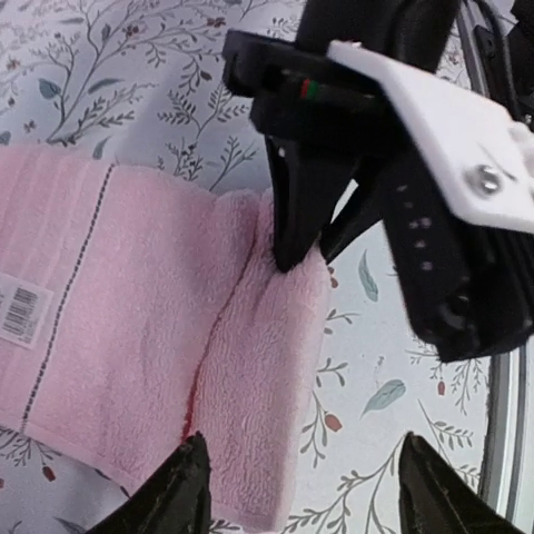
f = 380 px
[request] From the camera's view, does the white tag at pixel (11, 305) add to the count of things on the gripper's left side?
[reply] yes
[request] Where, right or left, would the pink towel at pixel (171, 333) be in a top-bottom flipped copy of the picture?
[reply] left
